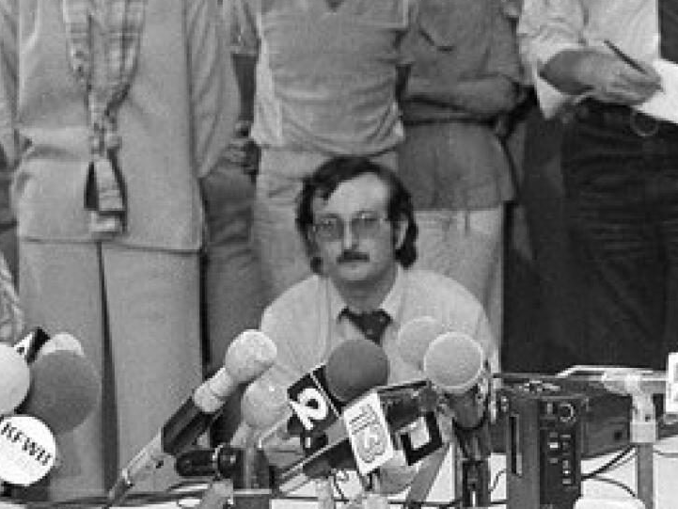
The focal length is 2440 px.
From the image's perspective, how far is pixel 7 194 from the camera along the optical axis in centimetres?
577

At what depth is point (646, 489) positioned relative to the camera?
271cm

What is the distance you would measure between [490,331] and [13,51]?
128cm

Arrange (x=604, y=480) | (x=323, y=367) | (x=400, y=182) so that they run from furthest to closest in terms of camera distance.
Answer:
(x=400, y=182) → (x=604, y=480) → (x=323, y=367)

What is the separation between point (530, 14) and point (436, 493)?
6.06 feet

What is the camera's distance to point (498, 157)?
5606 millimetres

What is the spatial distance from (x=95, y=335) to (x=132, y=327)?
0.08 metres

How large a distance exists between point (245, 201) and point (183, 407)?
126 inches

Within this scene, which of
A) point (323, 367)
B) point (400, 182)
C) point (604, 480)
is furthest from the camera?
point (400, 182)

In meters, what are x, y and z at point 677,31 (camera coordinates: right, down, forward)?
(0.65, -0.43, 4.70)

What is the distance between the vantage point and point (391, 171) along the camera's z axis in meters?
4.60

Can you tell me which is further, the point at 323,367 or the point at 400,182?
the point at 400,182

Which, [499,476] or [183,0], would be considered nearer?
[499,476]

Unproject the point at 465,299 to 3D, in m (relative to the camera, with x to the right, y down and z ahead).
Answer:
(0.22, 0.08, 4.27)

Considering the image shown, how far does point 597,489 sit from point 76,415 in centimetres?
98

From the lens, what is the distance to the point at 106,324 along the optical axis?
5049mm

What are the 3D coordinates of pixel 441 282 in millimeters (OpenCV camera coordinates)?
(181, 50, 4308)

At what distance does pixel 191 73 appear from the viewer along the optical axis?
5.11 meters

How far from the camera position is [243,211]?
5705mm

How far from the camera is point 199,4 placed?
5.06m

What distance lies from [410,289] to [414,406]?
1801 mm

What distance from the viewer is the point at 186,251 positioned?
5.06 m

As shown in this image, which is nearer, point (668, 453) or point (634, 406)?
point (634, 406)
